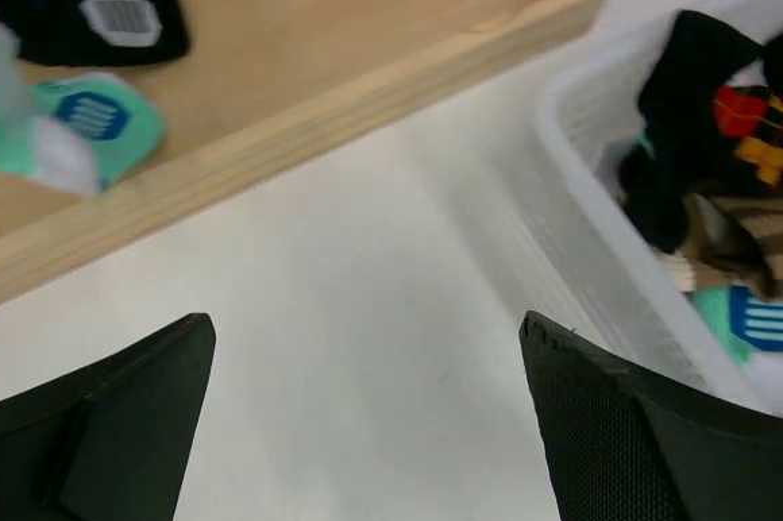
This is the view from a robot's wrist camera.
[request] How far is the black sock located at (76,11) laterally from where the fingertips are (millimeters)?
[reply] left by 206 millimeters
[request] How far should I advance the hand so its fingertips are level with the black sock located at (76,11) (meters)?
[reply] 0.293 meters
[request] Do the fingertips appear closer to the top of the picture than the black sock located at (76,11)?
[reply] no
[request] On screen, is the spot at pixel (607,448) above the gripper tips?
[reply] no
